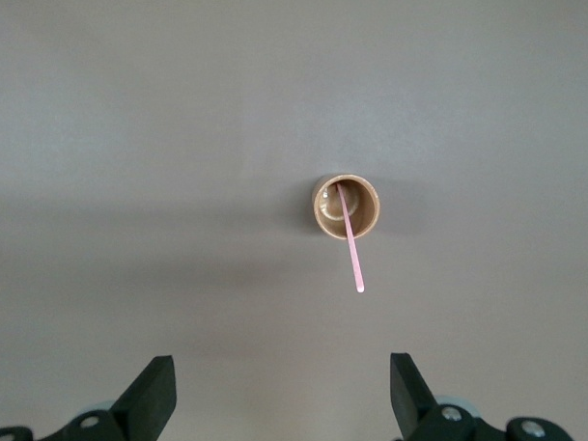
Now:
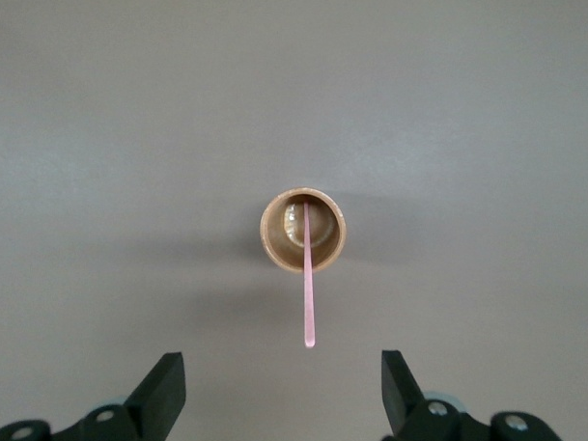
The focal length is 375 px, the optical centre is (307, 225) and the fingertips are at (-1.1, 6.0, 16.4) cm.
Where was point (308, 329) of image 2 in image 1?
[358, 280]
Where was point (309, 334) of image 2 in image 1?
[359, 283]
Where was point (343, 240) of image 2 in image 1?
[377, 215]
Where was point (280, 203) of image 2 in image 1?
[328, 185]
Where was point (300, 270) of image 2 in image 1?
[344, 238]
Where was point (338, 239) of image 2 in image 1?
[372, 215]
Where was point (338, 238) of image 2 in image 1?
[372, 214]
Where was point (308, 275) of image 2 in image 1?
[351, 241]
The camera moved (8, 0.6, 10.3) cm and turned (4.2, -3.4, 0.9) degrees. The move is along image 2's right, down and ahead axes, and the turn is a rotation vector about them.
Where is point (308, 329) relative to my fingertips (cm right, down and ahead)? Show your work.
Same point in image 1: (358, 280)
Lens distortion: small
Corrected for the turn = (358, 280) rotated by (-4.2, 3.4, -0.9) degrees = (383, 308)
Disparity in x = 383 - 308 = 75 px
Pixels from centre = 383 - 307 = 76 px
Depth = (focal length · move right - pixels from centre · move ahead) / disparity = (375 · 8 - 76 · 10.3) / 75 = (3000 - 782.8) / 75 = 2217.2 / 75 = 29.6 cm
Right of the camera = (x - centre x) · depth / focal length = (308 - 307) · 29.6 / 375 = 0.1 cm
Down from the camera = (y - centre y) · depth / focal length = (329 - 225) · 29.6 / 375 = 8.2 cm
From the fingertips = (right, down, depth) - fingertips = (0.1, 8.2, 29.6) - (-1.1, 6.0, 16.4) = (1.2, 2.2, 13.2) cm
Between the fingers? no
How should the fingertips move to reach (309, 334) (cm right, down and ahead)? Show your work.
Same point in image 1: (359, 283)
Lens distortion: small
Corrected for the turn = (359, 283) rotated by (-4.2, 3.4, -0.9) degrees = (384, 311)
Disparity in x = 384 - 309 = 75 px
Pixels from centre = 384 - 307 = 77 px
Depth = (focal length · move right - pixels from centre · move ahead) / disparity = (375 · 8 - 77 · 10.3) / 75 = (3000 - 793.1) / 75 = 2206.9 / 75 = 29.4 cm
Right of the camera = (x - centre x) · depth / focal length = (309 - 307) · 29.4 / 375 = 0.2 cm
Down from the camera = (y - centre y) · depth / focal length = (334 - 225) · 29.4 / 375 = 8.5 cm
From the fingertips = (right, down, depth) - fingertips = (0.2, 8.5, 29.4) - (-1.1, 6.0, 16.4) = (1.3, 2.5, 13.0) cm
Between the fingers? no
